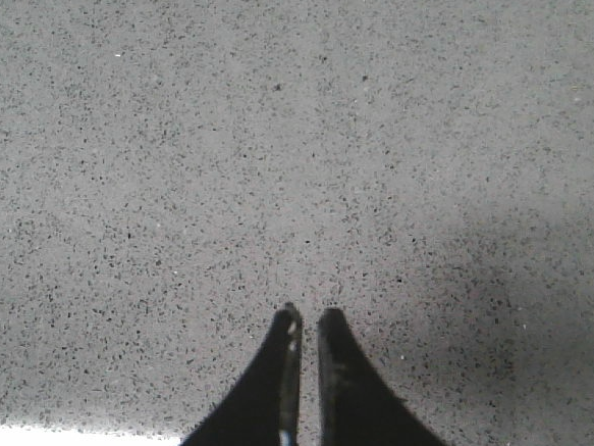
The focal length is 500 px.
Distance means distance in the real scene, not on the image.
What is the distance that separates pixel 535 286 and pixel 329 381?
0.25m

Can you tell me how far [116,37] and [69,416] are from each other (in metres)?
0.26

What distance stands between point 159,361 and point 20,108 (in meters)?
0.21

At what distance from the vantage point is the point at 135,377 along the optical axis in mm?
297

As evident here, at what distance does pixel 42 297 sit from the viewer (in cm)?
31.5

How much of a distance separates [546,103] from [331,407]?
1.027ft

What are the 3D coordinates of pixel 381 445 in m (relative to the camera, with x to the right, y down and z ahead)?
(0.011, 0.029, 0.065)

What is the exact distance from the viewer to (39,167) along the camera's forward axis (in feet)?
1.12

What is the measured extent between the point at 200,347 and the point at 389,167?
161 millimetres

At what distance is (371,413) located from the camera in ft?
0.24

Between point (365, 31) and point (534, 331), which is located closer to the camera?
point (534, 331)

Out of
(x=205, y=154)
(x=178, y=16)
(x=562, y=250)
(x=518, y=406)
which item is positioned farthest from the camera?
(x=178, y=16)

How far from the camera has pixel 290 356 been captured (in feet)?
0.30

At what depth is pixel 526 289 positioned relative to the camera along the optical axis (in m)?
0.29

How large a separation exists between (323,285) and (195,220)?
0.302 ft

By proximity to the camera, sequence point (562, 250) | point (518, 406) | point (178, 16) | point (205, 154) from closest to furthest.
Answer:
point (518, 406) → point (562, 250) → point (205, 154) → point (178, 16)

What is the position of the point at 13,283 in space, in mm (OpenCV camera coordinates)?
(-177, 37, 319)

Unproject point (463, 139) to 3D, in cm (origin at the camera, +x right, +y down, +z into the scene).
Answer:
(10.8, -5.4, 32.2)

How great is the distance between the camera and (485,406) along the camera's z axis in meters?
0.28

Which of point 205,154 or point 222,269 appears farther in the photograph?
point 205,154

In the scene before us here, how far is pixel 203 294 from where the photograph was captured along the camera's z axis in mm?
307

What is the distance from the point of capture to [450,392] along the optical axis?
0.28m

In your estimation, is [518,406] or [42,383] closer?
[518,406]
